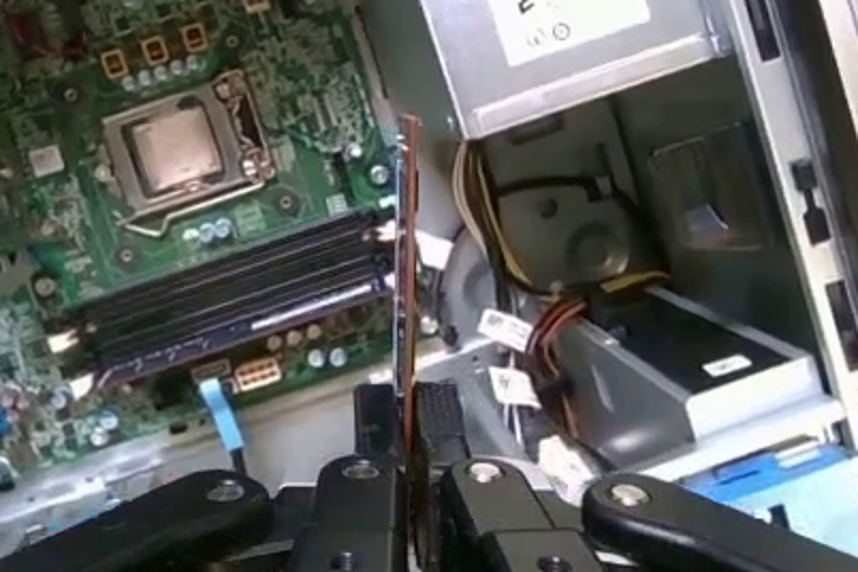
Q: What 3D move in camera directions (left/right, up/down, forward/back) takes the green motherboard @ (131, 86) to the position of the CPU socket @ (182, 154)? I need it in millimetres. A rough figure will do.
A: Right: 21 mm, down: 29 mm and forward: 6 mm.
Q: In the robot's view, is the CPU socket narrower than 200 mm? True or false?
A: True.
